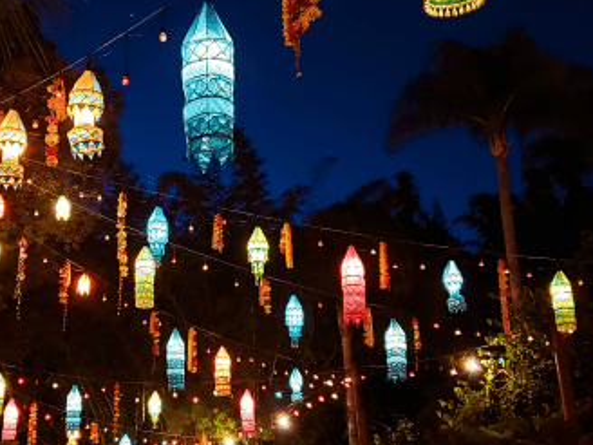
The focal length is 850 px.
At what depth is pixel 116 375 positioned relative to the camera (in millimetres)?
30291

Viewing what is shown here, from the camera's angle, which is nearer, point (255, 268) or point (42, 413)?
point (255, 268)

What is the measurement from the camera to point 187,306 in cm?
3100

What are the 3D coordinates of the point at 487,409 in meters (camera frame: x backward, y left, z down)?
(-19.62, -4.28, 4.23)

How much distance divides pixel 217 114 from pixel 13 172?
5.56 meters

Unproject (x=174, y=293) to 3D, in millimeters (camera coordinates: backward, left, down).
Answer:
(-31111, 4516, 2640)

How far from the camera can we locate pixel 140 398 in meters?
29.6

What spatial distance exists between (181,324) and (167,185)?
7668mm

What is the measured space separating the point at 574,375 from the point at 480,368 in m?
3.19

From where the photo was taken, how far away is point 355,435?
22591mm

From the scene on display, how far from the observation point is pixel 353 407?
2288 centimetres

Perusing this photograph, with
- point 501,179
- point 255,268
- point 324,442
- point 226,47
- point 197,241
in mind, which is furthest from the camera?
point 197,241

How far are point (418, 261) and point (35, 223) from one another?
47.2 ft

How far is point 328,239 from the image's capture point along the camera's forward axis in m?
30.6

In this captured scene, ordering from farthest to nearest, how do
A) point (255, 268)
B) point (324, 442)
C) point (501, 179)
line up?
1. point (324, 442)
2. point (501, 179)
3. point (255, 268)

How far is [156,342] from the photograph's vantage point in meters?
27.6

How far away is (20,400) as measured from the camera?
30317 millimetres

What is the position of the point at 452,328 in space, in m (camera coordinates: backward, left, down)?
(-28.22, -5.06, 3.45)

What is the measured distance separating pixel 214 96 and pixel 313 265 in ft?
70.6

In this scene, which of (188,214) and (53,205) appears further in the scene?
(188,214)

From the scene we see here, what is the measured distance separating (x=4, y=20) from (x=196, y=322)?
2690 cm

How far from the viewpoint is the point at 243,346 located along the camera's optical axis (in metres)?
29.0

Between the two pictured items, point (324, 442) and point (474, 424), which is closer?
point (474, 424)
